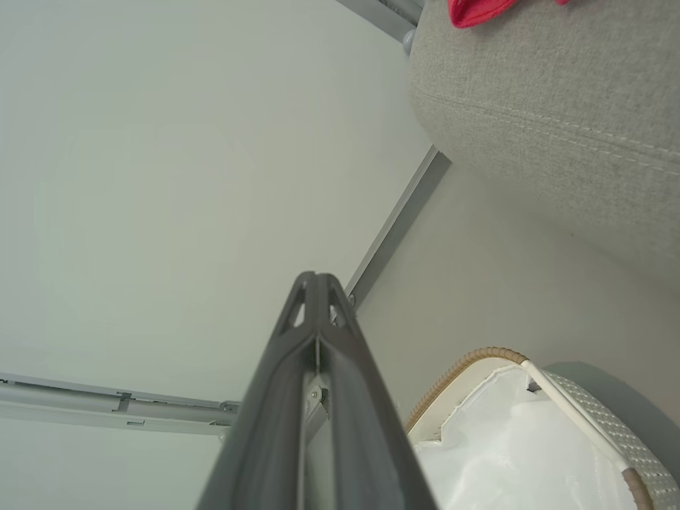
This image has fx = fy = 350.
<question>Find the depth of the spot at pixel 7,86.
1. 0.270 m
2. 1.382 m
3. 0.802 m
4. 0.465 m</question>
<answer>4.</answer>
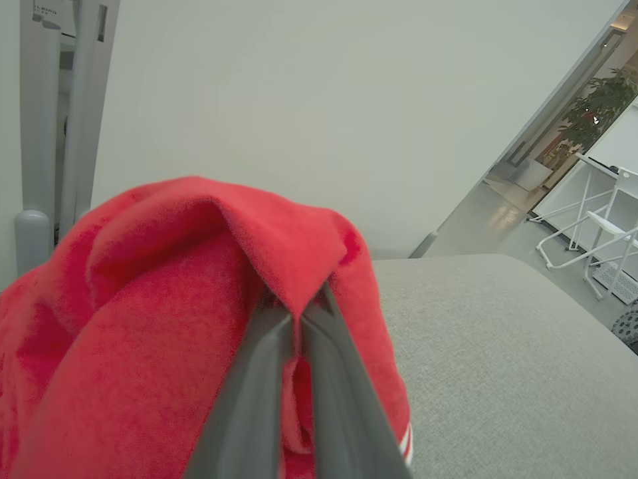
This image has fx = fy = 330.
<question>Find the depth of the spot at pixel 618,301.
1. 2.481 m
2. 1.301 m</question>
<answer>1.</answer>
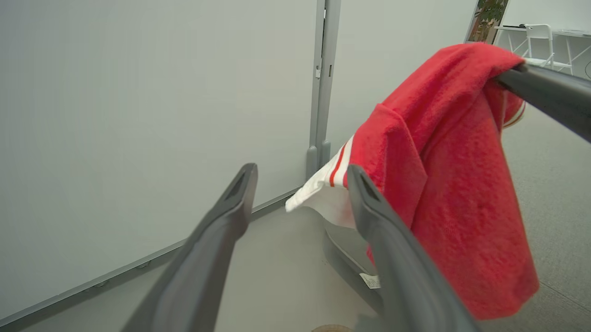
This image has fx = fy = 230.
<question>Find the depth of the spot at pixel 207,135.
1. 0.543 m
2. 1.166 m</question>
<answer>1.</answer>
